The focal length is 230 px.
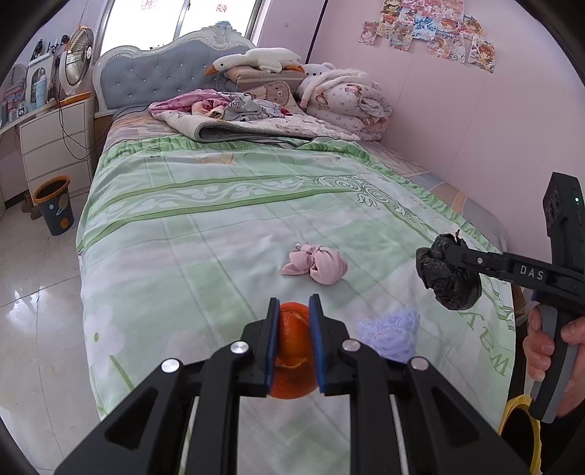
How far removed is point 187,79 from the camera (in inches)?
48.58

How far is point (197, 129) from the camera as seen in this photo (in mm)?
530

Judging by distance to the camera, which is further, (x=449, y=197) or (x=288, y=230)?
(x=449, y=197)

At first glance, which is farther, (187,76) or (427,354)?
(187,76)

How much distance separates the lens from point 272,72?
1278mm

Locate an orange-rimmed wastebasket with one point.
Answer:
[55, 204]

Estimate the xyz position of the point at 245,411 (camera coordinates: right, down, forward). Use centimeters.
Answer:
(-3.5, 12.2, 13.5)

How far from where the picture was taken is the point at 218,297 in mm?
210

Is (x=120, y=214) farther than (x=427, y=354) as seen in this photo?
Yes

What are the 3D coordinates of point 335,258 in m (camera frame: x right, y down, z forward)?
(0.050, 0.011, 0.258)

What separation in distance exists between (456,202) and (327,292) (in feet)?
3.534

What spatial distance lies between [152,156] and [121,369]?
44.7 cm

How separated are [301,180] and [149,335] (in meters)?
0.443

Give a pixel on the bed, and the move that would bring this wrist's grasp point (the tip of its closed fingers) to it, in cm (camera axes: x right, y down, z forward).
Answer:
(219, 234), offset (-9.8, -5.5, 15.7)

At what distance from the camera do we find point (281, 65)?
130.6cm

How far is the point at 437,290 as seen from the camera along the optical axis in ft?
0.582

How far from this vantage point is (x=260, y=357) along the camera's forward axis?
2.84 inches

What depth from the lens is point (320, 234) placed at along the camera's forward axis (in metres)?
0.351

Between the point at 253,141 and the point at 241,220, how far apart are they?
47.3 cm
